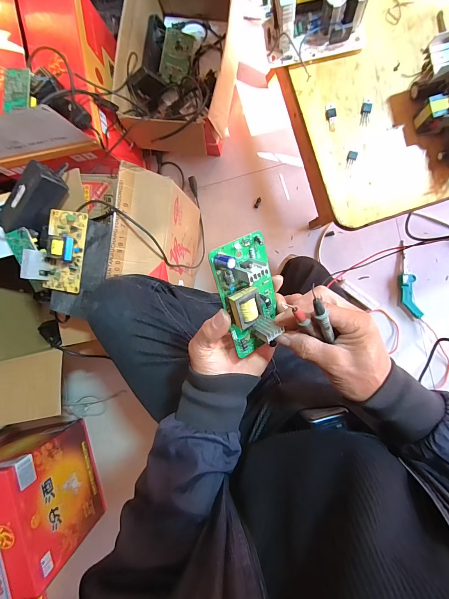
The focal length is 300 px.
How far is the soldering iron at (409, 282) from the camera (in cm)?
84.2
